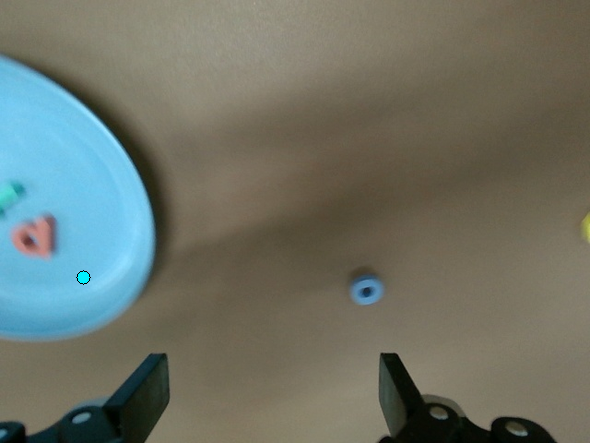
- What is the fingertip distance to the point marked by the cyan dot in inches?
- 7.4 inches.
